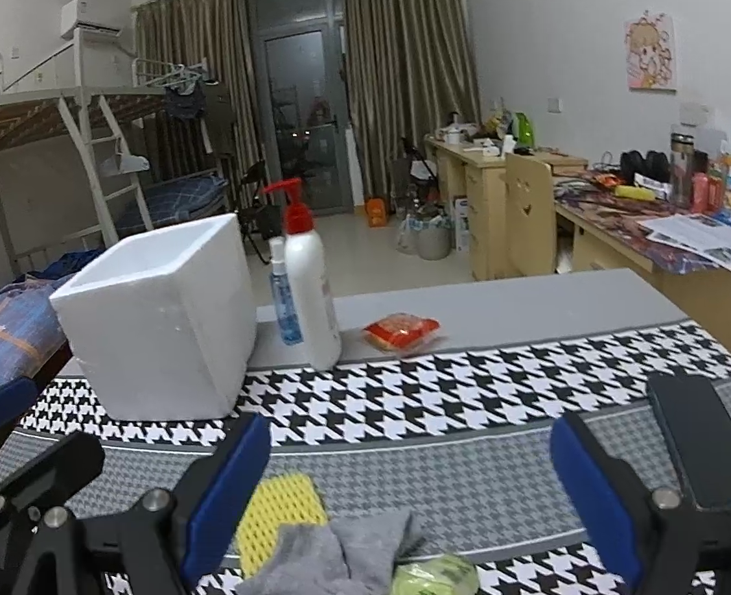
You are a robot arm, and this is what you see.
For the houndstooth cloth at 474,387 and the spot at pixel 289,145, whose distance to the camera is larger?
The spot at pixel 289,145.

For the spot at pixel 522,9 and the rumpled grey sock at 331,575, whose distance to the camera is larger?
The spot at pixel 522,9.

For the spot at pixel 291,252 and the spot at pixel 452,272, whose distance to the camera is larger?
The spot at pixel 452,272.

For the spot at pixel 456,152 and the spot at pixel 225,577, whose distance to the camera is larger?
The spot at pixel 456,152.

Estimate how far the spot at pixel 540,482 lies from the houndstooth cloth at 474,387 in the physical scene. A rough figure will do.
13 centimetres.

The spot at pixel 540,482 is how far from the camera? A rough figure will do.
25 centimetres.

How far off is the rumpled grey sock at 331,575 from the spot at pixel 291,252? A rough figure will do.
28 centimetres.

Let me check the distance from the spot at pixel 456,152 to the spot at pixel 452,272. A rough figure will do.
74 centimetres.

